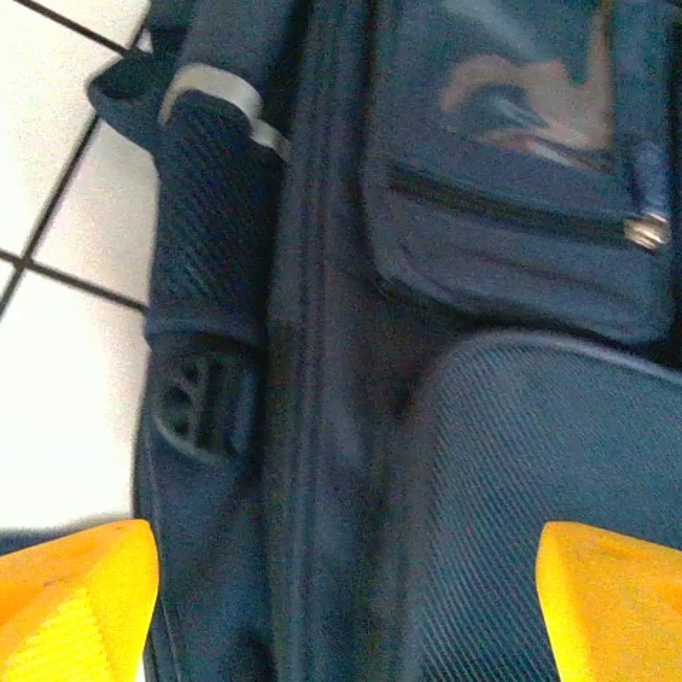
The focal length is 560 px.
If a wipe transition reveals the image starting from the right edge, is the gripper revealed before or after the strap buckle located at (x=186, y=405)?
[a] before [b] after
a
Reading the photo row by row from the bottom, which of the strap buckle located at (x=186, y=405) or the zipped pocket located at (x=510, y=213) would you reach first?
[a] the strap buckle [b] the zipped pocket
a
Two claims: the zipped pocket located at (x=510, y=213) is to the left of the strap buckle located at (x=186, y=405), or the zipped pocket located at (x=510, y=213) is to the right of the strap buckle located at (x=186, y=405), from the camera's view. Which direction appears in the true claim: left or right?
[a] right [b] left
a
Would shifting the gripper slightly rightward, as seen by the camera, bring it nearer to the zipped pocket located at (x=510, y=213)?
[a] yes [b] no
a
